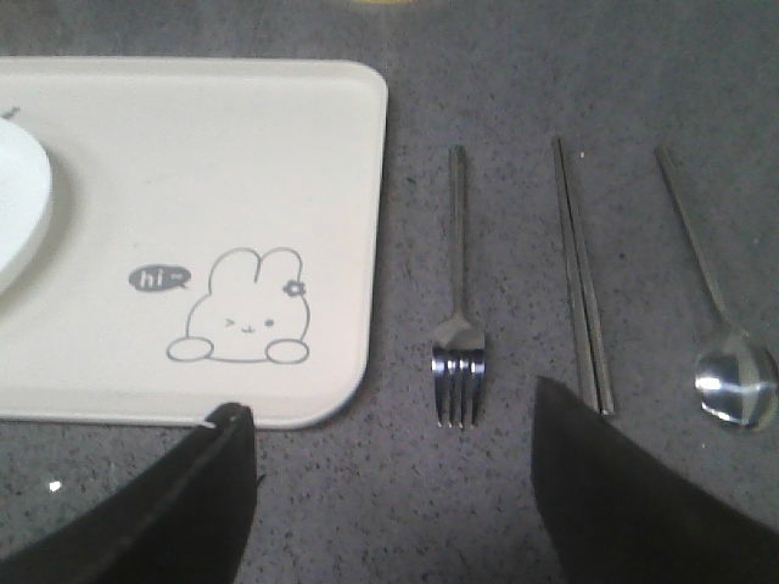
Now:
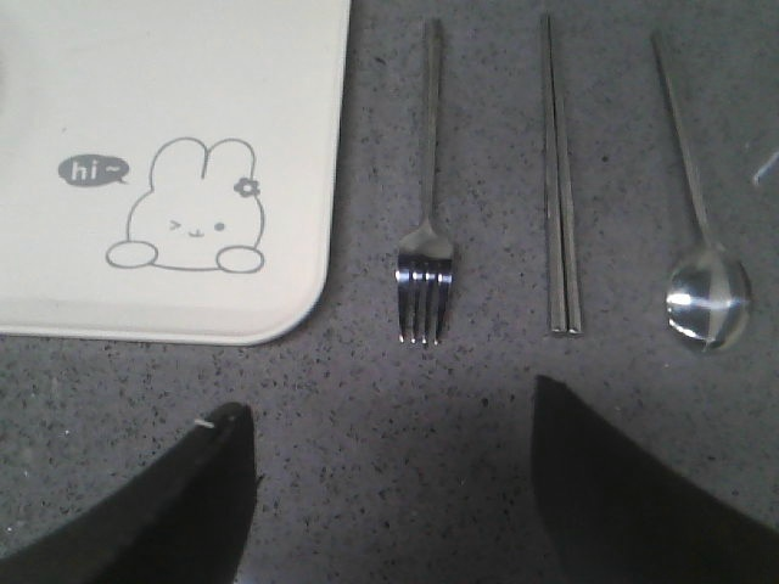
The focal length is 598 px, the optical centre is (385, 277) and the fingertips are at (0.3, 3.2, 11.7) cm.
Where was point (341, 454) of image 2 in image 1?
[383, 536]
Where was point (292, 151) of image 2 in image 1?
[335, 256]
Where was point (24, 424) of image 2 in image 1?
[81, 507]
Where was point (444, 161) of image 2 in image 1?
[472, 261]
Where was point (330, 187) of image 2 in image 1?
[369, 286]
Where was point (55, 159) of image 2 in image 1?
[126, 270]
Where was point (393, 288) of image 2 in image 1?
[430, 375]
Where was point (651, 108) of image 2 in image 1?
[661, 212]
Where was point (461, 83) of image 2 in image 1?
[484, 196]
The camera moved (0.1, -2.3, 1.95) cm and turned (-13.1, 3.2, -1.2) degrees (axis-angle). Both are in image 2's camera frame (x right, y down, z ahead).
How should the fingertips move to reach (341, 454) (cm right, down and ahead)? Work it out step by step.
In image 1: (383, 536)
Lens distortion: small
Without the rotation = (383, 536) rotated by (13.1, -3.2, 1.2) degrees = (347, 386)
Disparity in y = 386 − 454 = -68 px
Pixels from centre = 386 − 277 = 109 px
Depth = (focal length × move down − pixels from centre × move ahead) / disparity = (598 × (-2.3) − 109 × 1.95) / (-68) = (-1375.4 − 212.55) / (-68) = -1587.95 / (-68) = 23.4 cm
Right of the camera = (x − centre x) × depth / focal length = (341 − 385) × 23.4 / 598 = -1.7 cm
Down from the camera = (y − centre y) × depth / focal length = (454 − 277) × 23.4 / 598 = 6.9 cm
Offset = (right, down, depth) − fingertips = (-1.7, 6.9, 23.4) − (0.3, 3.2, 11.7) = (-2.0, 3.7, 11.7) cm
If I closed now, would that point be between the fingertips? no
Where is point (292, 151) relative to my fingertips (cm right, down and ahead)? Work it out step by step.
In image 1: (335, 256)
Lens distortion: small
Without the rotation = (335, 256) rotated by (13.1, -3.2, 1.2) degrees = (301, 113)
Disparity in y = 113 − 151 = -38 px
Pixels from centre = 113 − 277 = -164 px
Depth = (focal length × move down − pixels from centre × move ahead) / disparity = (598 × (-2.3) − (-164) × 1.95) / (-38) = (-1375.4 − (-319.8)) / (-38) = -1055.6 / (-38) = 27.8 cm
Right of the camera = (x − centre x) × depth / focal length = (292 − 385) × 27.8 / 598 = -4.3 cm
Down from the camera = (y − centre y) × depth / focal length = (151 − 277) × 27.8 / 598 = -5.9 cm
Offset = (right, down, depth) − fingertips = (-4.3, -5.9, 27.8) − (0.3, 3.2, 11.7) = (-4.6, -9.1, 16.1) cm
If I closed now, would that point be between the fingertips? no
